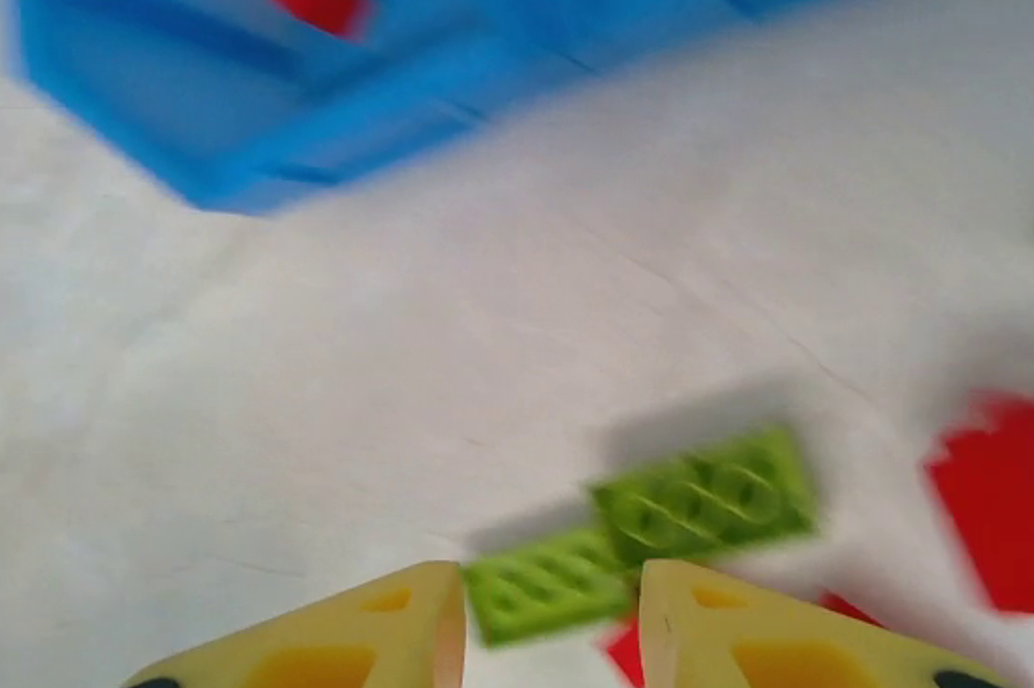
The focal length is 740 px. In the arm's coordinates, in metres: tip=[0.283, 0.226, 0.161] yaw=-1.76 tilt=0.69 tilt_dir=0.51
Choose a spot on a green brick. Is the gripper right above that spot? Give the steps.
Green brick: pixel (732, 495)
Where the gripper would land: (766, 464)
Gap right in the image ≈ -0.010 m
Gap up in the image ≈ -0.010 m
Image right, in the arm's axes = (cos(yaw), sin(yaw)) = (cos(-1.76), sin(-1.76)) = (-0.188, -0.982)
Image up, in the arm's axes = (-sin(yaw), cos(yaw)) = (0.982, -0.188)
Move = gap right × image right + gap up × image up = -0.010 × (-0.188, -0.982) + (-0.010) × (0.982, -0.188) = (-0.008, 0.012) m
Goal = tip + move = (0.283, 0.226) + (-0.008, 0.012) = (0.275, 0.238) m
Distance to move = √((-0.008)² + 0.012²) = 0.014 m
Lined up (within 0.02 m)? 0.014 < 0.02, so yes
